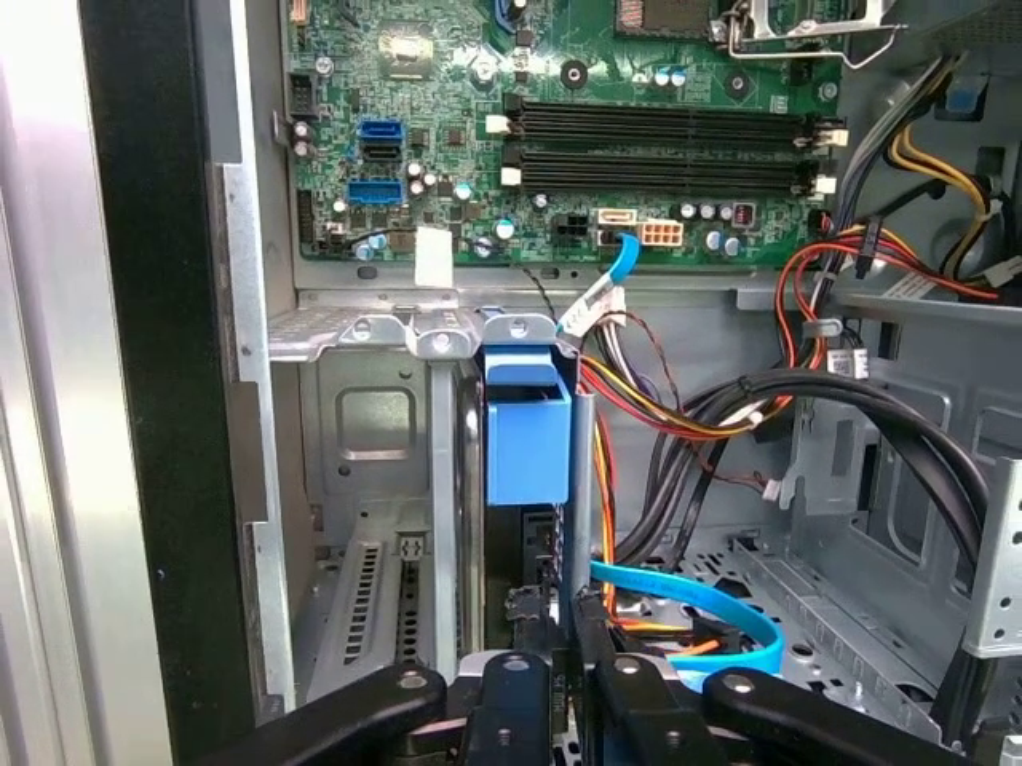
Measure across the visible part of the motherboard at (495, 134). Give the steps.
Physical size ~ 24.4 cm
Endpoints: (289, 134), (845, 134)
Size in pixels = 845 - 289 = 556 px
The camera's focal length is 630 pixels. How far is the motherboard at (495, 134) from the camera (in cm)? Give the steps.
Depth = focal length * physical size / size in pixels = 630 * 24.4 / 556 = 27.6 cm
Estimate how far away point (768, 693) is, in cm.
10.1
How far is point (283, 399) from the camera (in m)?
0.268
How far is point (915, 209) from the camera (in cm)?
32.5
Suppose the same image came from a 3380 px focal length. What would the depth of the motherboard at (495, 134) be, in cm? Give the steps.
Depth = focal length * physical size / size in pixels = 3380 * 24.4 / 556 = 148.3 cm
